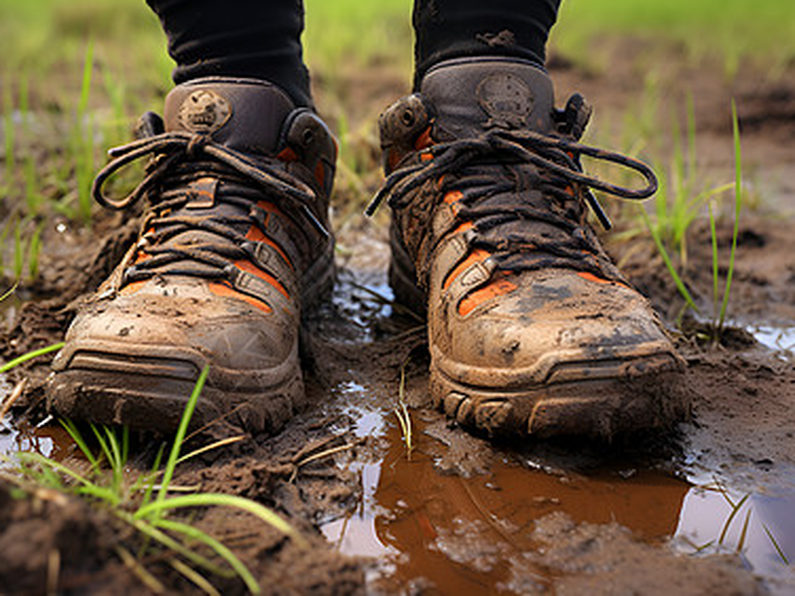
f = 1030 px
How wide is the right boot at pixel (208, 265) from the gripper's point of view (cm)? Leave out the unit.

11.9

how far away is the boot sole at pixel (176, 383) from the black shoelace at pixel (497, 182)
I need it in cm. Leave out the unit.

19.5

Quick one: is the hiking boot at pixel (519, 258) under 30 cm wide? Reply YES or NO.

YES

